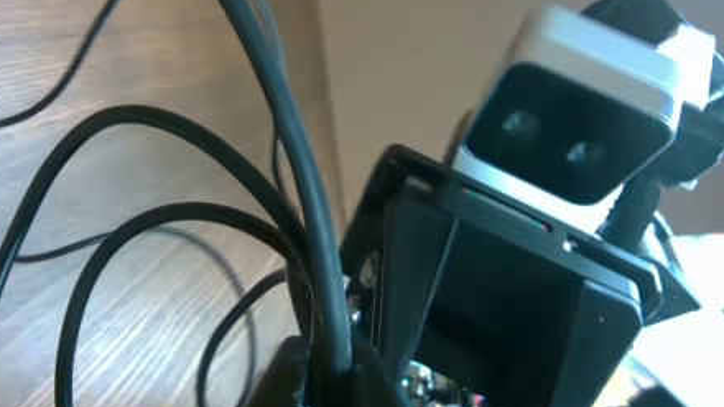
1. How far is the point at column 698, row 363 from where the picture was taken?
32.1cm
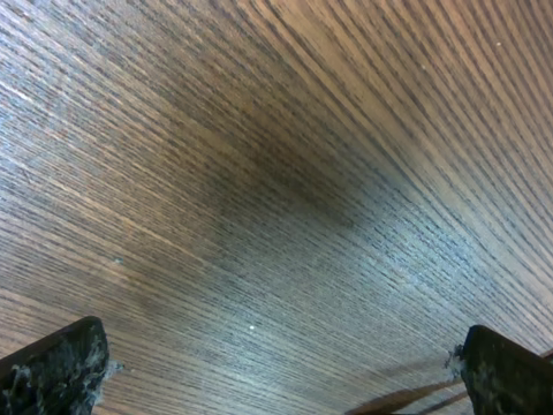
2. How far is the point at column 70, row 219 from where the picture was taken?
9.6cm
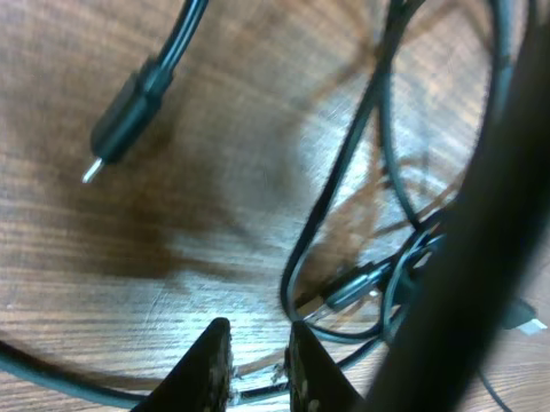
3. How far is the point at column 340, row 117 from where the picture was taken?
11.3cm
